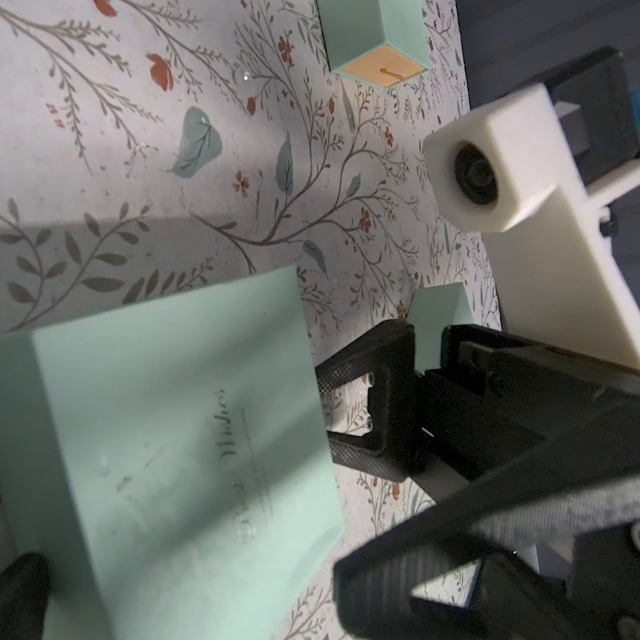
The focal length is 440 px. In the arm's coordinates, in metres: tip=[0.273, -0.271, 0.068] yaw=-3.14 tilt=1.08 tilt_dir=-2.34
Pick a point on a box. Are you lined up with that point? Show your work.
Box: at (152, 418)
Where the gripper would land if lowered straight down: (262, 573)
Error right in the image ≈ -0.019 m
Error up in the image ≈ 0.031 m
Image right, in the arm's axes = (cos(yaw), sin(yaw)) = (cos(-3.14), sin(-3.14)) = (-1.000, -0.002)
Image up, in the arm's axes = (-sin(yaw), cos(yaw)) = (0.002, -1.000)
Move = error right × image right + error up × image up = -0.019 × (-1.000, -0.002) + 0.031 × (0.002, -1.000) = (0.019, -0.031) m
Target = tip + move = (0.273, -0.271) + (0.019, -0.031) = (0.292, -0.302) m
Distance to move = √(0.019² + (-0.031)²) = 0.036 m
Lined up (within 0.02 m)? 0.036 ≥ 0.02, so no
